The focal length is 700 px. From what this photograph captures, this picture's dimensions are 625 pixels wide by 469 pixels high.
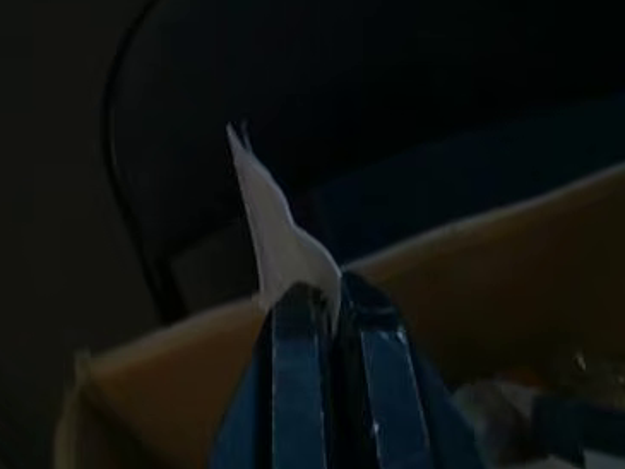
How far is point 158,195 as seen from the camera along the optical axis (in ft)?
1.682

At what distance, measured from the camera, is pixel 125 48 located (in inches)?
19.64

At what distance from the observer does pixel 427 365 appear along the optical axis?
3.31 inches

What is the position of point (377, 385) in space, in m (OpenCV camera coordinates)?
(0.007, 0.017, 0.080)

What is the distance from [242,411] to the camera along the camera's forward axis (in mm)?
80

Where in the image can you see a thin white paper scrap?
(278, 221)

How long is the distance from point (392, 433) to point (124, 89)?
1.529 ft

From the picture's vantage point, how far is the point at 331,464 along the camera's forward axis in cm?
7.2

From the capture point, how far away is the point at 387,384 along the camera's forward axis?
0.080 m

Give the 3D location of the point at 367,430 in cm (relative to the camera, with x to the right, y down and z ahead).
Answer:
(0.6, 2.1, 7.7)

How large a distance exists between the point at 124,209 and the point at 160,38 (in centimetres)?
13.0

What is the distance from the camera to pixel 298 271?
0.115 metres

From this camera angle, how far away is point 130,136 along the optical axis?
1.651 feet
